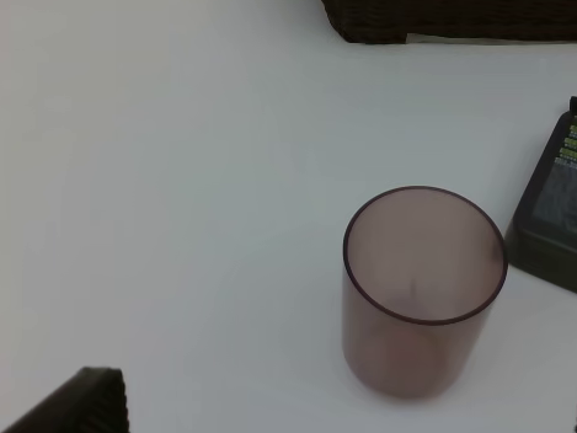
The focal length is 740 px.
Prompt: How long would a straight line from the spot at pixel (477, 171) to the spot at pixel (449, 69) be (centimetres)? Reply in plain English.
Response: The real-world distance between the spot at pixel (477, 171) and the spot at pixel (449, 69) is approximately 8.8 centimeters.

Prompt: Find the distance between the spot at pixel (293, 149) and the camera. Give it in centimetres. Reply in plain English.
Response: The spot at pixel (293, 149) is at a depth of 45.6 centimeters.

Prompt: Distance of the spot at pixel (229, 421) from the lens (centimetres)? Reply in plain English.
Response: The range from the camera to the spot at pixel (229, 421) is 35.8 centimeters.

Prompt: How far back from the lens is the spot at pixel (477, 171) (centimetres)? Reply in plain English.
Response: The distance between the camera and the spot at pixel (477, 171) comes out to 44.2 centimeters.

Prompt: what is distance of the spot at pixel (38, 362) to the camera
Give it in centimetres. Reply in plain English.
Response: From the look of it, the spot at pixel (38, 362) is 37.9 centimeters from the camera.

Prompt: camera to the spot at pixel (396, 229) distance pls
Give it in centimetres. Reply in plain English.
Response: The distance from the camera to the spot at pixel (396, 229) is 33.2 centimeters.

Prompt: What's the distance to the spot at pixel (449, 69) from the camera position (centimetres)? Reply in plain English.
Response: The depth of the spot at pixel (449, 69) is 49.4 centimeters.

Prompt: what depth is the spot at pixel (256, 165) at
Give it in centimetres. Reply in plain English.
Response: The estimated depth of the spot at pixel (256, 165) from the camera is 44.9 centimeters.

